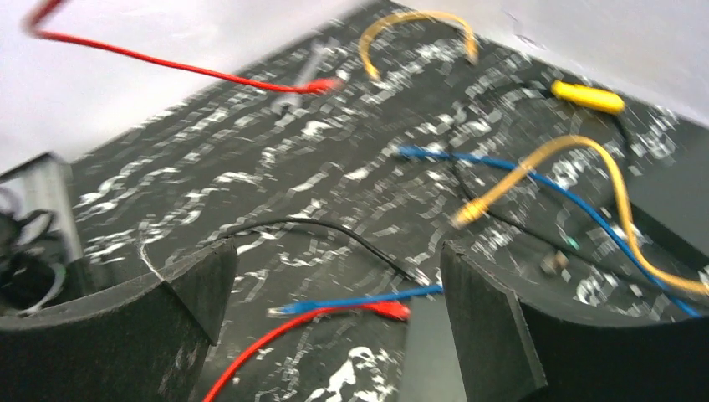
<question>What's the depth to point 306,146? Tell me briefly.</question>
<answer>Its depth is about 534 mm.</answer>
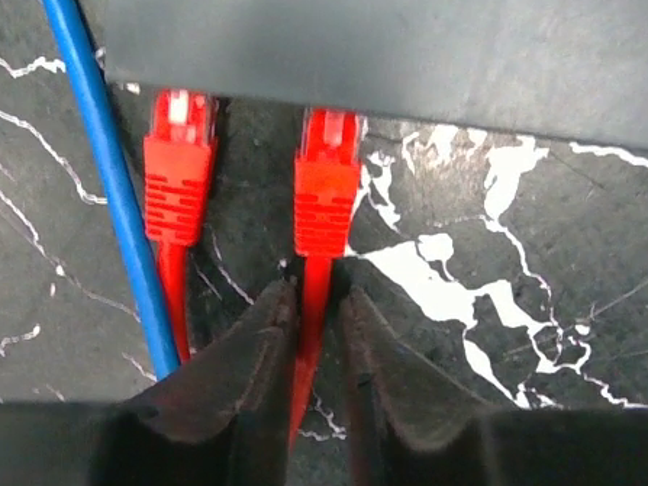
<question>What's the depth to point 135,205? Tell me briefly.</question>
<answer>Its depth is about 138 mm.</answer>
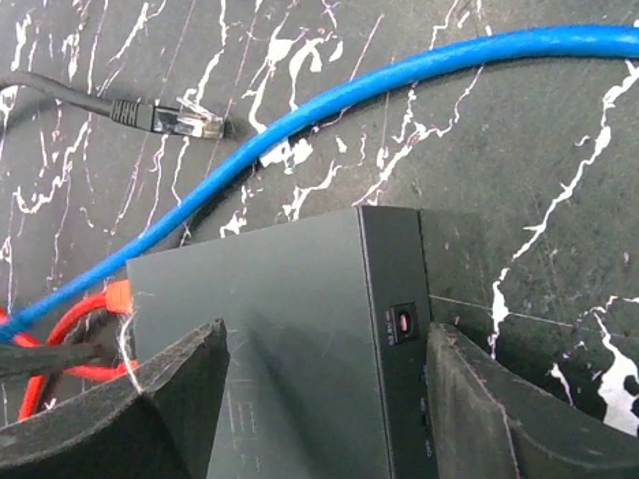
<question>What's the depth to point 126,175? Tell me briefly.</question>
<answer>Its depth is about 247 mm.</answer>
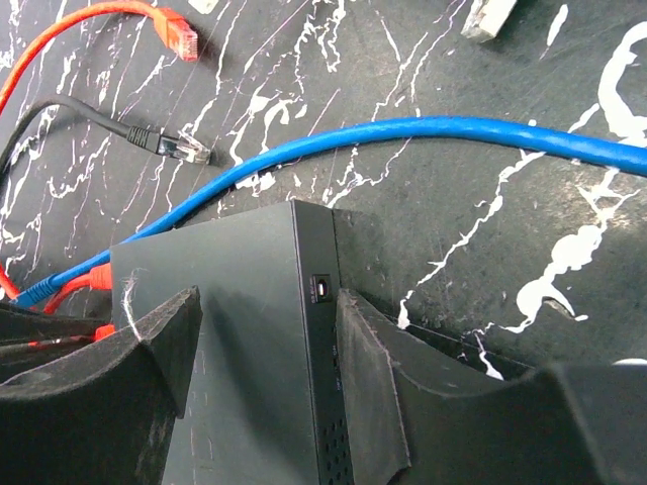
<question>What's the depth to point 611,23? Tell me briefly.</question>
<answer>Its depth is about 117 mm.</answer>
